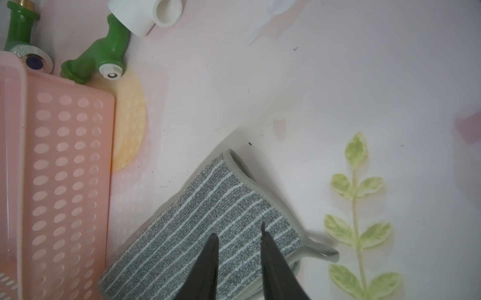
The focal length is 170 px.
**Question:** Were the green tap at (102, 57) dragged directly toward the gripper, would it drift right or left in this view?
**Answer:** right

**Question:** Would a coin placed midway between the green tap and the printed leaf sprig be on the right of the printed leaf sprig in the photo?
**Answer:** no

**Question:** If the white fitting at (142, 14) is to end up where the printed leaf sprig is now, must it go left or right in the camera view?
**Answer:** right

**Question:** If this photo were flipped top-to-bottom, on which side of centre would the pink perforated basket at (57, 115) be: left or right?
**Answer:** left

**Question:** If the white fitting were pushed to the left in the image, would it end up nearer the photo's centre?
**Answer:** no

